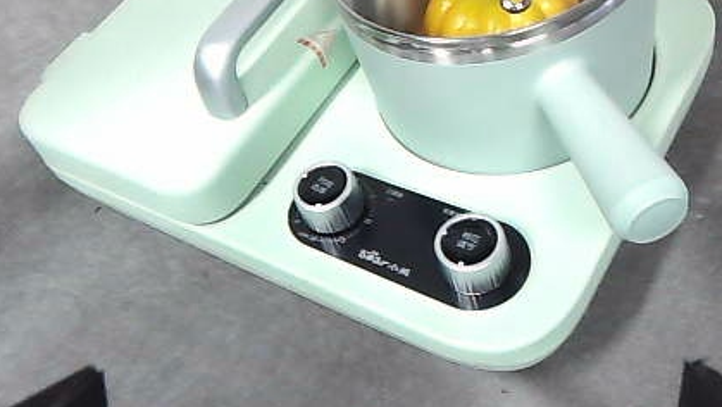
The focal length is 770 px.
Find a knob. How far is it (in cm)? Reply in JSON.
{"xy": [471, 242], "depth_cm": 35.4}
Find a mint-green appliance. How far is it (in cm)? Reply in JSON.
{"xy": [214, 112], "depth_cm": 41.5}
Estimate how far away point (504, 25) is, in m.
0.390
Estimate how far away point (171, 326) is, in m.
0.457
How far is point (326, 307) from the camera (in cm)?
43.8
